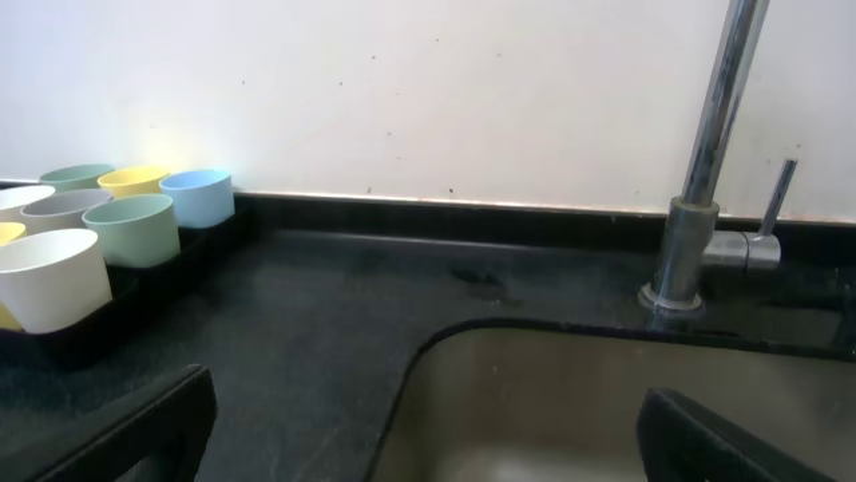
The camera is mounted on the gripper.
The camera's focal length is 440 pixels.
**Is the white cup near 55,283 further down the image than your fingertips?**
No

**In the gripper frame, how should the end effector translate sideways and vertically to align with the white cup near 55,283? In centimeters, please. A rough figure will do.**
Left: 28 cm, down: 10 cm

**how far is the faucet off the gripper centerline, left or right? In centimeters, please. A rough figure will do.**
Right: 22 cm

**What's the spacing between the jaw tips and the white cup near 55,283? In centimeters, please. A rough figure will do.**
36 cm

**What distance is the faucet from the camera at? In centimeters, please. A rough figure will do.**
37 cm

